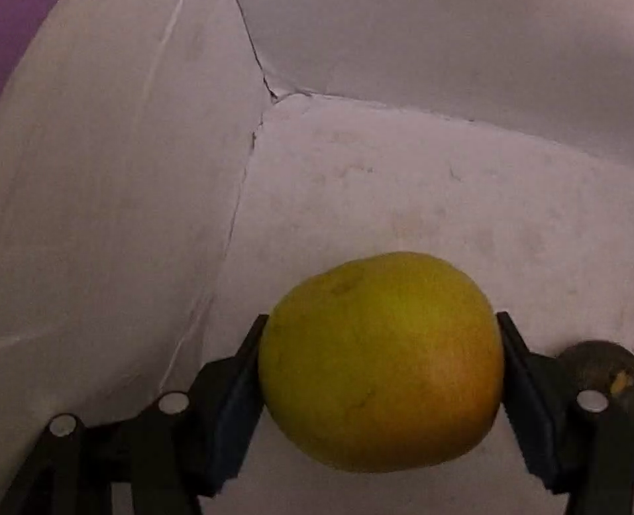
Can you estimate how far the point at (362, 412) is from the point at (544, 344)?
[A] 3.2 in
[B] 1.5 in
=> A
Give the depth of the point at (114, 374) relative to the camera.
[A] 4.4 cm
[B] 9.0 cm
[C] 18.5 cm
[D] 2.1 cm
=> B
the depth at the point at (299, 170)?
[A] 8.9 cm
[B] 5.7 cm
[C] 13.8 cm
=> C
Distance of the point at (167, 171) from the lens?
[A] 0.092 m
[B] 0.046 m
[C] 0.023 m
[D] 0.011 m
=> A
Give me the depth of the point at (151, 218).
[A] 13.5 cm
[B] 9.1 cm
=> B
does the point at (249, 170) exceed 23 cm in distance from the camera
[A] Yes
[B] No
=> B
